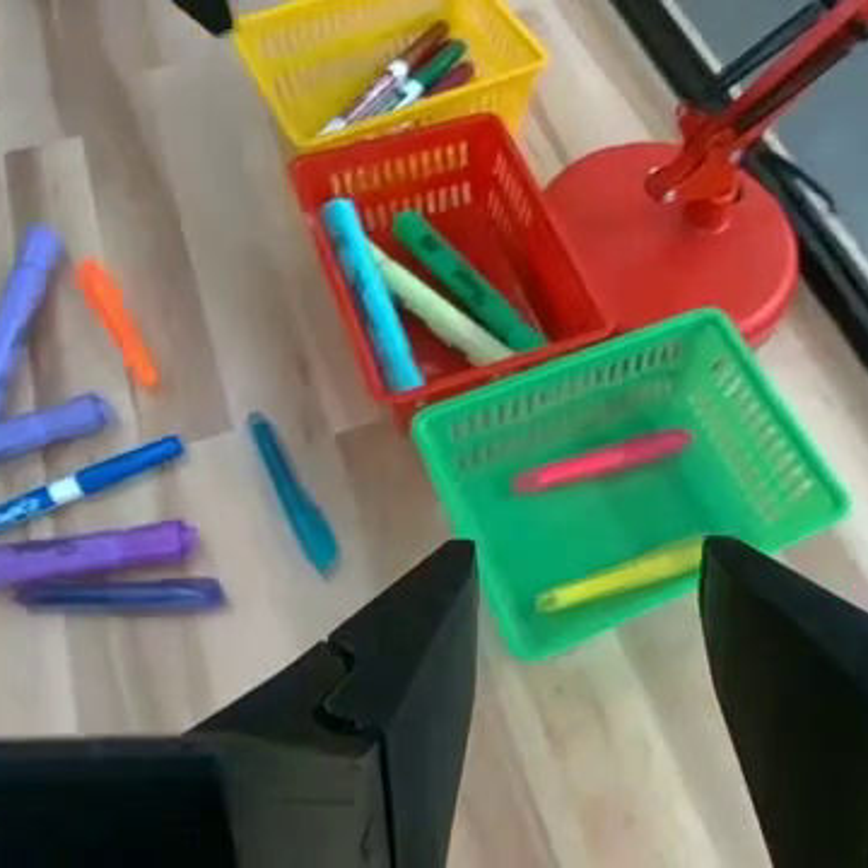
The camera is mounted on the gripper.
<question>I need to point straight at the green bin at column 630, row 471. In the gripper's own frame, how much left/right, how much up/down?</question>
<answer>Right: 41 millimeters and down: 96 millimeters.</answer>
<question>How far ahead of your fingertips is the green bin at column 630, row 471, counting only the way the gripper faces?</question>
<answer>253 millimeters.</answer>
